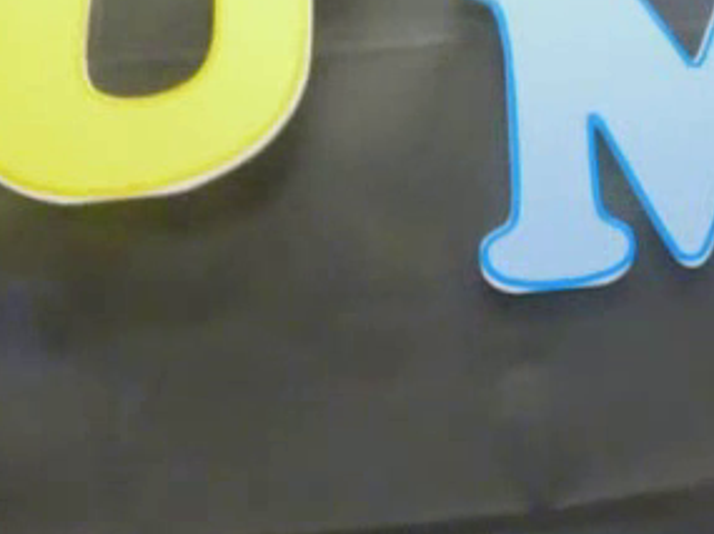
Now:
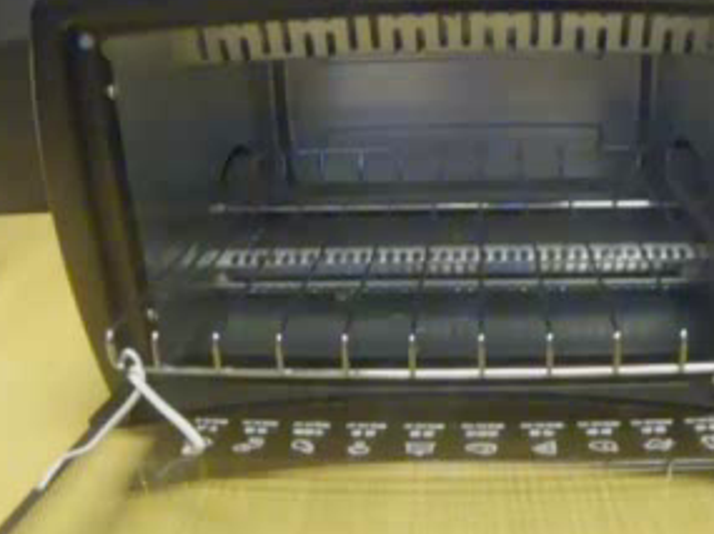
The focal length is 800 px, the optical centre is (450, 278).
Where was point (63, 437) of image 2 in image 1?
out of view
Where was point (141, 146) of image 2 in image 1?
out of view
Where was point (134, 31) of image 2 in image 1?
out of view
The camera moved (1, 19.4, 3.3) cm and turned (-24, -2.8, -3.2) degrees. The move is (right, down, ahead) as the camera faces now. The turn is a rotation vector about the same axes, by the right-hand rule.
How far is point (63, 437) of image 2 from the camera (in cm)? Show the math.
In image 1: out of view, so can't triangulate
Estimated depth ≈ 33.9 cm
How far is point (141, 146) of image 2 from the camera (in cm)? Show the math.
In image 1: out of view, so can't triangulate
Estimated depth ≈ 30.7 cm
